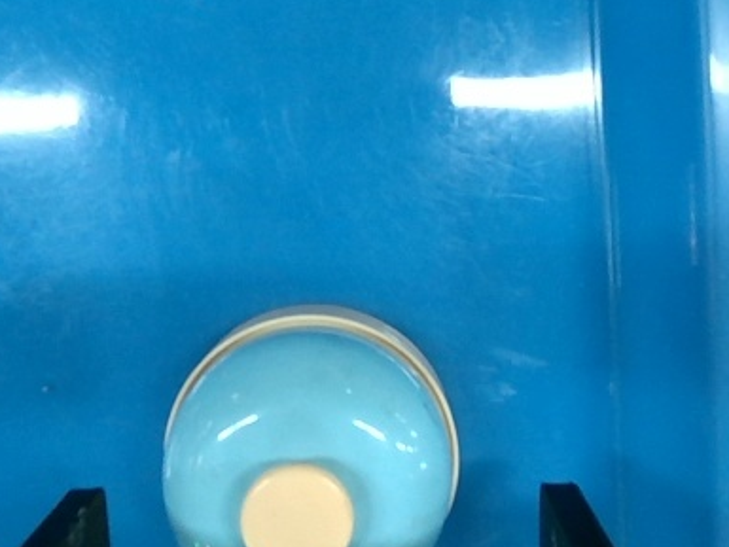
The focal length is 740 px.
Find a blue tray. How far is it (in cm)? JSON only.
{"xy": [330, 59], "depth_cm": 16.5}
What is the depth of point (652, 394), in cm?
15.8
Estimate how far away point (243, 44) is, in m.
0.165
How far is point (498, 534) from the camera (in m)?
0.171
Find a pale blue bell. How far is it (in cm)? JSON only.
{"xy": [311, 466], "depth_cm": 13.0}
